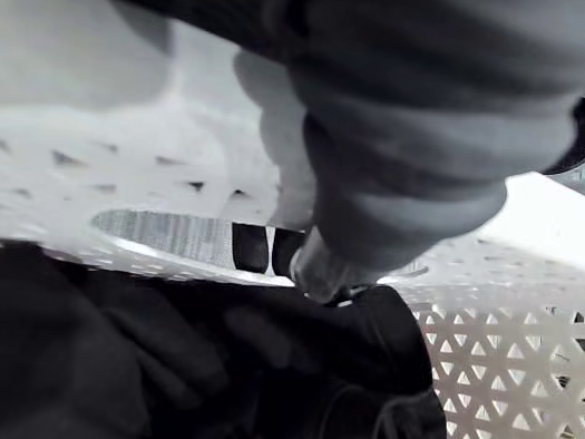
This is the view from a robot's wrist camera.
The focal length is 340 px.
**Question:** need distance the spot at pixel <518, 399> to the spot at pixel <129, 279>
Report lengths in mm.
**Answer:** ~224 mm

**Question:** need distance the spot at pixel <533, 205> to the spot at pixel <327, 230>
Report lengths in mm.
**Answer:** ~56 mm

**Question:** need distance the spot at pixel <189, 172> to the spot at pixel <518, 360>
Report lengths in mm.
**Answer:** ~230 mm

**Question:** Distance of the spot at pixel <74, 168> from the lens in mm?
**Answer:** ~62 mm

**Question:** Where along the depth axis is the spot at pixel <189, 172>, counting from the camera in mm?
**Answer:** ~63 mm

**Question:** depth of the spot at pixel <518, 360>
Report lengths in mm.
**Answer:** ~204 mm

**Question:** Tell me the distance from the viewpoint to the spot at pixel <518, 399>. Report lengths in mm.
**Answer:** ~195 mm

